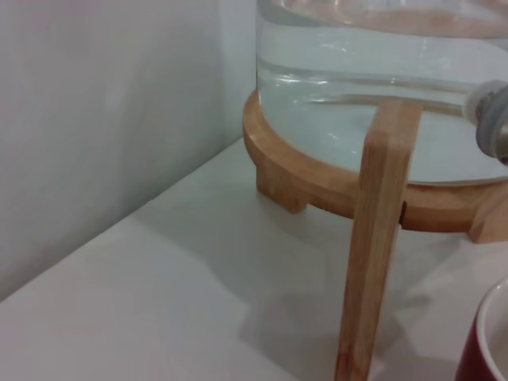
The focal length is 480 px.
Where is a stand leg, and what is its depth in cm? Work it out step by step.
Pixel: (371, 238)
Endpoints: (351, 237), (393, 244)
Size in the image = √((393 − 351)² + (244 − 237)²) = 43 px
True size ≈ 1.4 cm
Depth = focal length × true size / size in the image = 480 × 1.4 / 43 = 15.6 cm
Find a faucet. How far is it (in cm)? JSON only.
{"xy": [495, 118], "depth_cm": 16.7}
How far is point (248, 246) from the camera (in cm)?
31.0
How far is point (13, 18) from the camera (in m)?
0.228
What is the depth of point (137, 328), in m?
0.260
